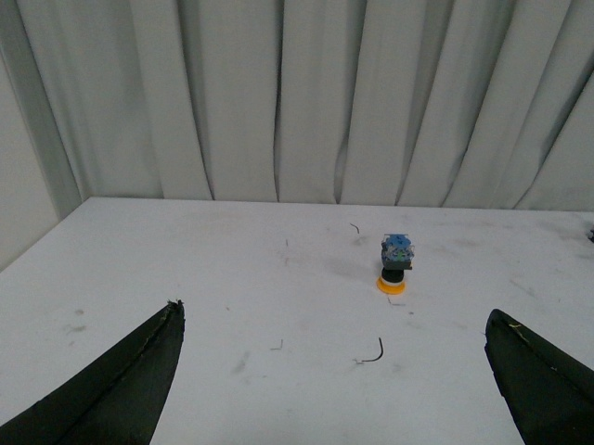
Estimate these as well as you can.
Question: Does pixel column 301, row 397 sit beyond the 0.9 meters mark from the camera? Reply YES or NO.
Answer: NO

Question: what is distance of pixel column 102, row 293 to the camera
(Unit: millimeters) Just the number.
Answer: 489

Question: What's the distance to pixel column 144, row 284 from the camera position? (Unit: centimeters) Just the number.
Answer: 51

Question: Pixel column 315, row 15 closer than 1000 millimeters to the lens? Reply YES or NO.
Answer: YES

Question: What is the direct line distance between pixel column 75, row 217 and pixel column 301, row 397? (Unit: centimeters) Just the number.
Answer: 53

